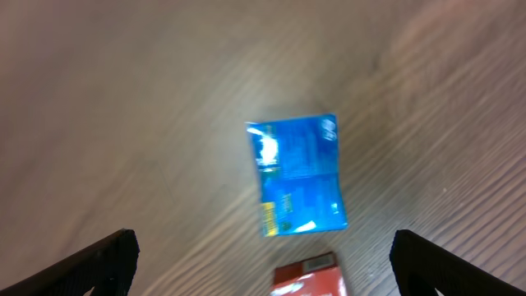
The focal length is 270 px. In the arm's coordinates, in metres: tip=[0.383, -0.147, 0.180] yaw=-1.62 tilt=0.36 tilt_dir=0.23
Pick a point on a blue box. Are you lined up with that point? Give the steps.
Blue box: at (294, 143)
Going straight down, the gripper lands at: (278, 169)
Gap right in the picture ≈ 0.015 m
Gap up in the picture ≈ 0.025 m
Picture right, in the arm's axes = (cos(yaw), sin(yaw)) = (cos(-1.62), sin(-1.62)) = (-0.049, -0.999)
Picture up, in the arm's axes = (-sin(yaw), cos(yaw)) = (0.999, -0.049)
Move = gap right · picture right + gap up · picture up = 0.015 · (-0.049, -0.999) + 0.025 · (0.999, -0.049) = (0.024, -0.016) m
Goal = tip + move = (0.383, -0.147) + (0.024, -0.016) = (0.407, -0.163) m
Length of the move = √(0.024² + (-0.016)²) = 0.029 m
Lined up (within 0.02 m)? 0.029 ≥ 0.02, so no
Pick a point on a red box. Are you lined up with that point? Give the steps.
Red box: at (311, 278)
Going straight down, the gripper lands at: (278, 169)
Gap right in the picture ≈ 0.034 m
Gap up in the picture ≈ -0.107 m
Picture right, in the arm's axes = (cos(yaw), sin(yaw)) = (cos(-1.62), sin(-1.62)) = (-0.049, -0.999)
Picture up, in the arm's axes = (-sin(yaw), cos(yaw)) = (0.999, -0.049)
Move = gap right · picture right + gap up · picture up = 0.034 · (-0.049, -0.999) + (-0.107) · (0.999, -0.049) = (-0.109, -0.029) m
Goal = tip + move = (0.383, -0.147) + (-0.109, -0.029) = (0.274, -0.176) m
Length of the move = √((-0.109)² + (-0.029)²) = 0.113 m
Lined up (within 0.02 m)? 0.113 ≥ 0.02, so no
